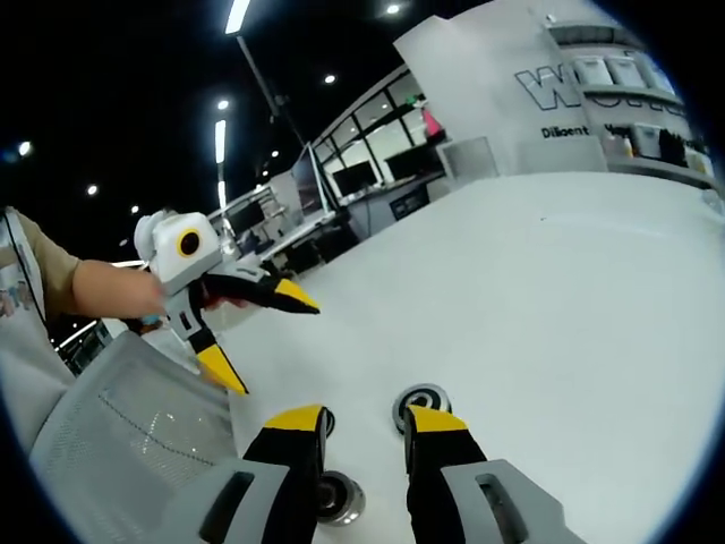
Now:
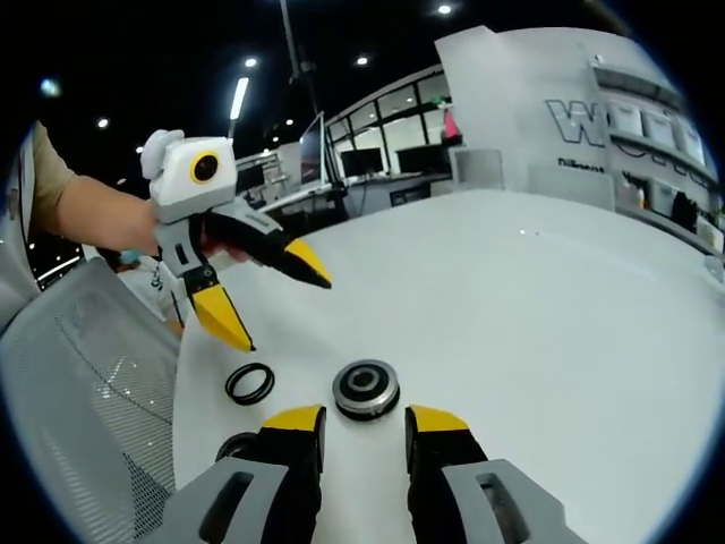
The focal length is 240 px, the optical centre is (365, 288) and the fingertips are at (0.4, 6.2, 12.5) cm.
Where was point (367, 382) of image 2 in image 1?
[423, 404]
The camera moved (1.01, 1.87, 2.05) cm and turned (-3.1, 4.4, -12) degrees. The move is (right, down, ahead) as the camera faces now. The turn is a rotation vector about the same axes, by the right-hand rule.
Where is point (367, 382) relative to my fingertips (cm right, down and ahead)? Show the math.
In image 1: (423, 404)
Lens distortion: too large to triangulate
Estimated depth ≈ 14.2 cm
Right of the camera ≈ 0.1 cm
Down from the camera ≈ 5.9 cm
Offset = (right, down, depth) − fingertips = (0.1, 5.9, 14.2) − (0.4, 6.2, 12.5) = (-0.3, -0.3, 1.7) cm
If I closed now, would that point be between the fingertips? no
